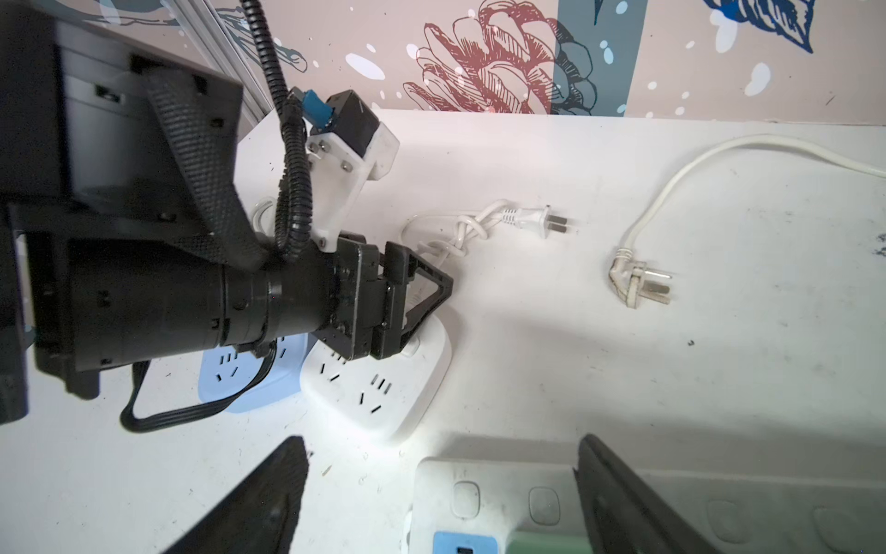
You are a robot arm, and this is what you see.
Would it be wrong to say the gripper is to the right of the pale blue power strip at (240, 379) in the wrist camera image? No.
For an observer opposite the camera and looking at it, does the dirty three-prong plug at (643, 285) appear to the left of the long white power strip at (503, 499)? Yes.
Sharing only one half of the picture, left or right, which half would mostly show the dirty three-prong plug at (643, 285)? Right.
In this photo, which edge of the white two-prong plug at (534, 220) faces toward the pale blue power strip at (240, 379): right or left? Left.
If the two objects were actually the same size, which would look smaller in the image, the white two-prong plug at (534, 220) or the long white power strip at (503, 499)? The white two-prong plug.
